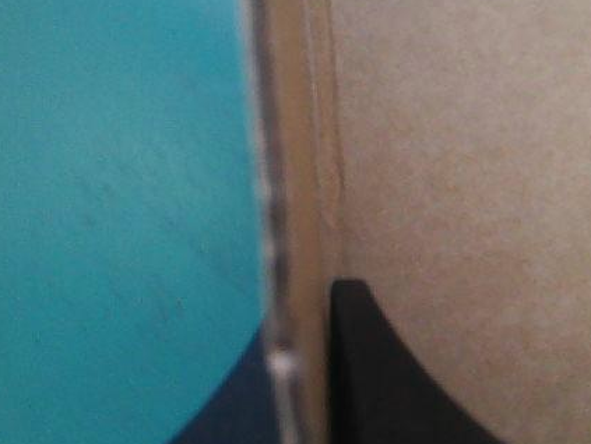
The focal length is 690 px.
| 3D distance between the spot at pixel (541, 102) and the spot at pixel (491, 73) | 0.7 in |
| the spot at pixel (408, 91) depth from viewpoint | 9.0 in |
| distance camera to the spot at pixel (541, 102) | 8.5 in |
| d(the spot at pixel (59, 401), the spot at pixel (461, 62)) | 9.6 in |
| viewer distance to the spot at pixel (461, 62) | 8.7 in |
